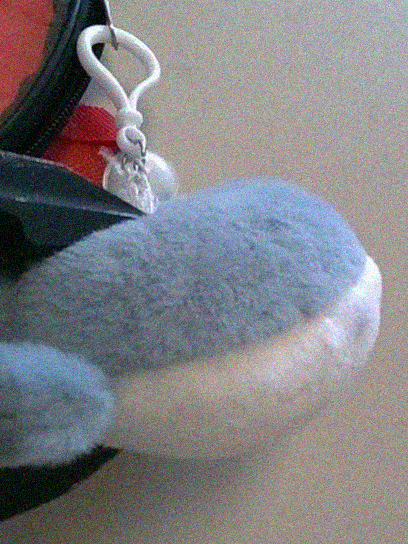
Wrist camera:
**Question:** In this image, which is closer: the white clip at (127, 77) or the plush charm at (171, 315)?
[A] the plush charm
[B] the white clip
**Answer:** A

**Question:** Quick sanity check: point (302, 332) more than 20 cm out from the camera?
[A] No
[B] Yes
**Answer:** A

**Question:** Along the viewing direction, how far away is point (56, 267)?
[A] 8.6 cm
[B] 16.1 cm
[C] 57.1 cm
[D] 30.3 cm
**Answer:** A

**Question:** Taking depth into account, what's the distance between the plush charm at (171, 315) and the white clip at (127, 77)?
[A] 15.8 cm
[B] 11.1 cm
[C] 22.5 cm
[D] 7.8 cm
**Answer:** B

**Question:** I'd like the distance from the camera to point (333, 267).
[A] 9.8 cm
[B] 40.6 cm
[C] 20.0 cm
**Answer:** A

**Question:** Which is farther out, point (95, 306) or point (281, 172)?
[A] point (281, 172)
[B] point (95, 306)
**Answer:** A

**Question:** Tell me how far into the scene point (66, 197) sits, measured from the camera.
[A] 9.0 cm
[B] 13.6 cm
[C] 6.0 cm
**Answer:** A

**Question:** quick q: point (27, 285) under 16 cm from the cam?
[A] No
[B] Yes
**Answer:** B

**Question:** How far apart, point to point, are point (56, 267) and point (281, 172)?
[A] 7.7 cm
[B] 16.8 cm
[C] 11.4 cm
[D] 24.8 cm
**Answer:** C

